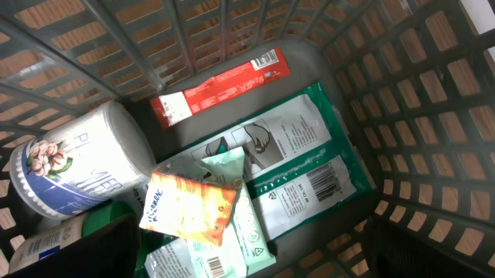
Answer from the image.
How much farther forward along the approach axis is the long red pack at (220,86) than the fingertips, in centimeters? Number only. 20.1
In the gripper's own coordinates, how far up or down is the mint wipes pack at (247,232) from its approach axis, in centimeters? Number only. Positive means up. -12.3
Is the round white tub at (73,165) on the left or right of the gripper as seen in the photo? left
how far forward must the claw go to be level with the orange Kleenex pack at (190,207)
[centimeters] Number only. 9.5
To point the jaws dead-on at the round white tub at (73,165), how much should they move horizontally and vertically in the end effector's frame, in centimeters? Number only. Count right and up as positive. -13.3, -2.9
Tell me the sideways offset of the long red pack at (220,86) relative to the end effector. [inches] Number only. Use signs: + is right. -1.2
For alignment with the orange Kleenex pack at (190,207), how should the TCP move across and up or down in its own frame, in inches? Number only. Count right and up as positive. -1.9, -2.9
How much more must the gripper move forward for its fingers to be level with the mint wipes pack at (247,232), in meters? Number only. 0.115
